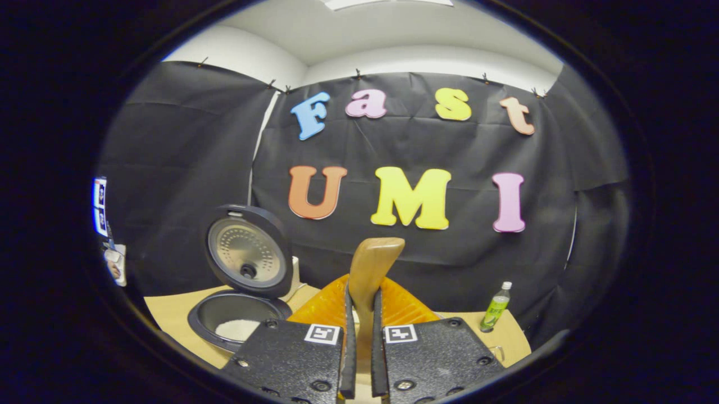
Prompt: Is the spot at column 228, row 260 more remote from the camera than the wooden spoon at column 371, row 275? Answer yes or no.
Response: Yes

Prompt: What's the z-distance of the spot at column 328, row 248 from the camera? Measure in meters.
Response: 0.826 meters

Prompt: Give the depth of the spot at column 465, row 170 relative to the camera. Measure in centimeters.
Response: 69.3 centimeters

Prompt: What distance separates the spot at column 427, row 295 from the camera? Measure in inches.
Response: 26.9 inches

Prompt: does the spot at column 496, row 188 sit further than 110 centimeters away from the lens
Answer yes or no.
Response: No

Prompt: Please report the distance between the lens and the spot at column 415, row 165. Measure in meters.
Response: 0.772 meters

